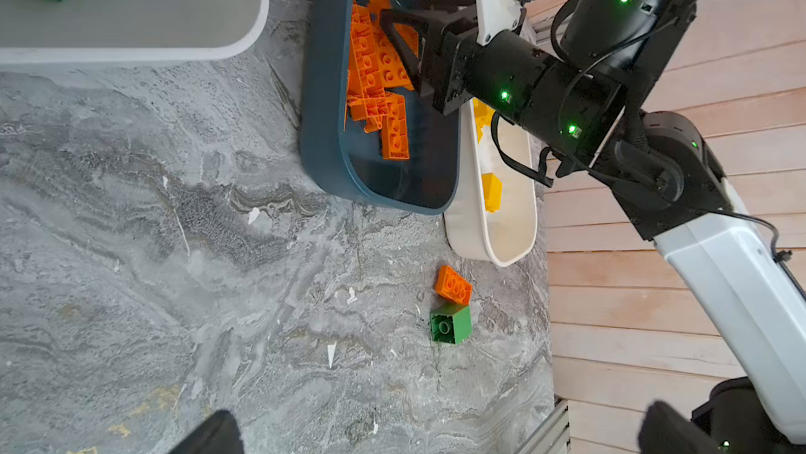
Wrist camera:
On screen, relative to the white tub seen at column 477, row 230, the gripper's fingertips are lower.
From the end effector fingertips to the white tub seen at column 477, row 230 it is 15.2 inches.
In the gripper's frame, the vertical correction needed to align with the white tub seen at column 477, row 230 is 6.3 inches down.
